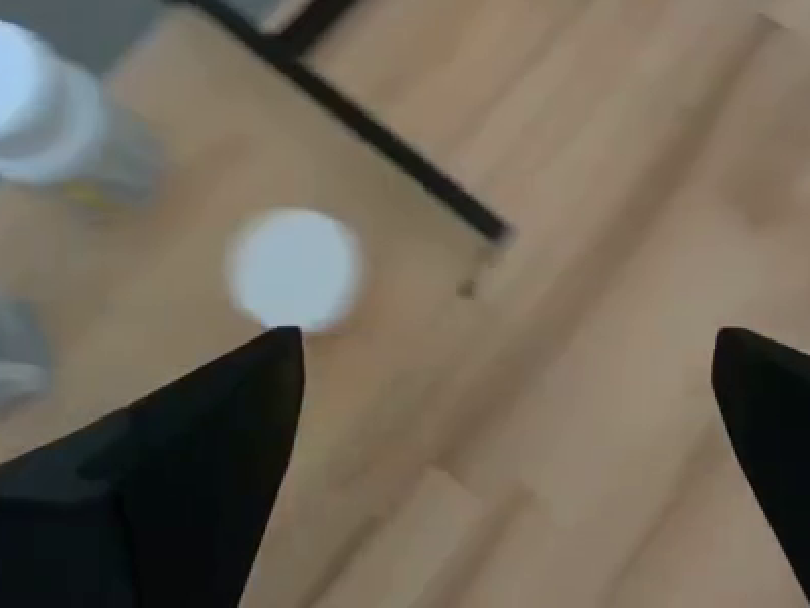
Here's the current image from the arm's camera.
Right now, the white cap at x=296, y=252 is 14.1 centimetres from the gripper tips.
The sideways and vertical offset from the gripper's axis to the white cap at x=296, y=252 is 6.8 centimetres to the left and 2.5 centimetres down.
